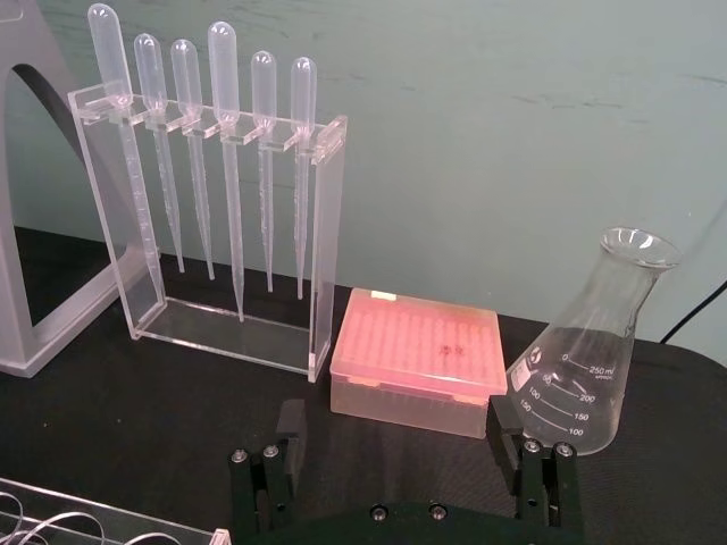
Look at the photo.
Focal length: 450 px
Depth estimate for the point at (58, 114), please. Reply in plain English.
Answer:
Close to 31.4 cm.
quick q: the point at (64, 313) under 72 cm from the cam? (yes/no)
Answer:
yes
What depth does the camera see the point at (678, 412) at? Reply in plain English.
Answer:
I'd say 30.7 cm.
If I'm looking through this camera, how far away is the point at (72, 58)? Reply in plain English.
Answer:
I'd estimate 66.4 cm.
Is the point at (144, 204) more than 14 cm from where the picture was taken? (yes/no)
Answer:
yes
